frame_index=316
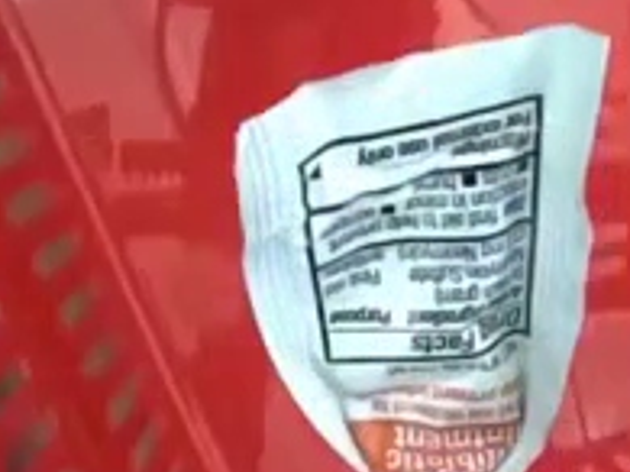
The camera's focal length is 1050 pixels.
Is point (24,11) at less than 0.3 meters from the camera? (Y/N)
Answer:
Y
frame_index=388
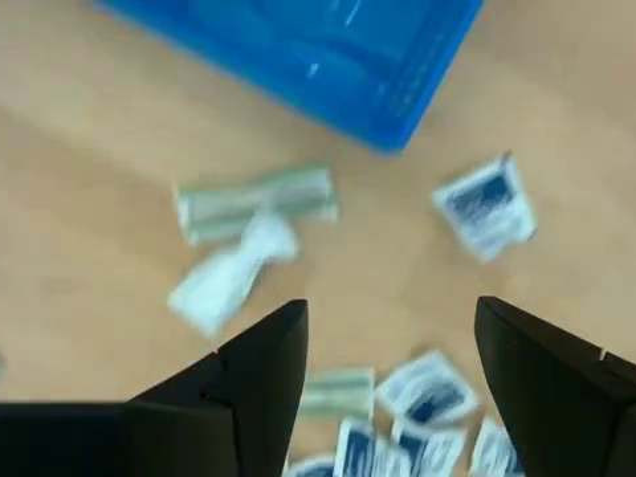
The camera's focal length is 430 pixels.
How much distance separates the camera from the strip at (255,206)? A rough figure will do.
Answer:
0.25 meters
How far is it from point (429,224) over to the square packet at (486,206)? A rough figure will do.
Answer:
0.03 meters
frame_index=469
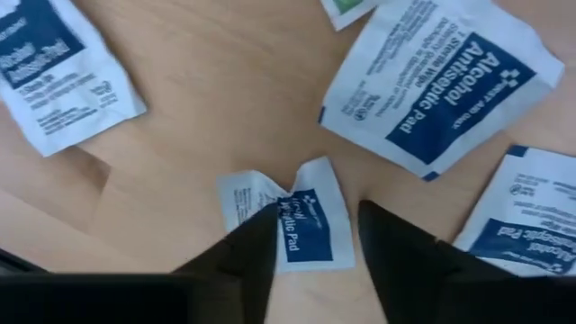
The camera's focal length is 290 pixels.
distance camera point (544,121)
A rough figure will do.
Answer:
0.08 meters
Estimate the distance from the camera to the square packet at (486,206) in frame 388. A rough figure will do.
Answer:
0.23 meters
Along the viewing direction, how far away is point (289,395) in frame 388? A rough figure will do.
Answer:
0.09 meters
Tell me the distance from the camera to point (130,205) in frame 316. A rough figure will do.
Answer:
0.14 meters
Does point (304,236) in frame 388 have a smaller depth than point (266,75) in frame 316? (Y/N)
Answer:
N
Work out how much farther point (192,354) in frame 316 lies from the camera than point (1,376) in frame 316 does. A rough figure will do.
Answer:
0.04 meters
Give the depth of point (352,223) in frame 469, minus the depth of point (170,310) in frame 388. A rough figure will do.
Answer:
-0.15 meters
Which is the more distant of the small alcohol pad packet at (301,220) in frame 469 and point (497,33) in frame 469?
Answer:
The small alcohol pad packet at (301,220) in frame 469
